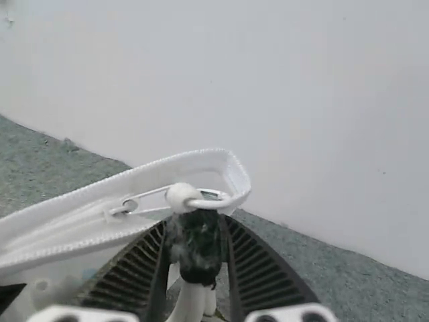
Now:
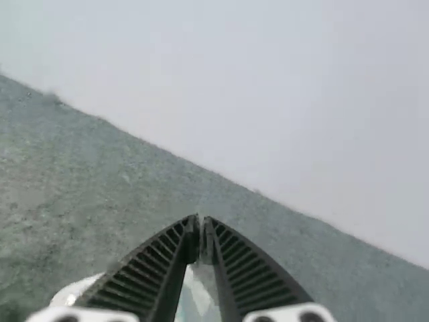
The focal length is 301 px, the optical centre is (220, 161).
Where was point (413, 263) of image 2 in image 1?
out of view
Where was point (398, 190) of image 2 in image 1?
out of view
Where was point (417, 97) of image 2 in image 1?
out of view
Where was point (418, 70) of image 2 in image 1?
out of view
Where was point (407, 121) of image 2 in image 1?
out of view
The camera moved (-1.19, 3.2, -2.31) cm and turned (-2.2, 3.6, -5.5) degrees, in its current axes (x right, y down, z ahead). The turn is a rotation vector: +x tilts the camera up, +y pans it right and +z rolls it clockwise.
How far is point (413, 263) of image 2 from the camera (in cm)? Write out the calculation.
Match in image 1: out of view, so can't triangulate
Estimated depth ≈ 47.3 cm
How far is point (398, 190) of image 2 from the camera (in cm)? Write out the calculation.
Match in image 1: out of view, so can't triangulate
Estimated depth ≈ 44.3 cm
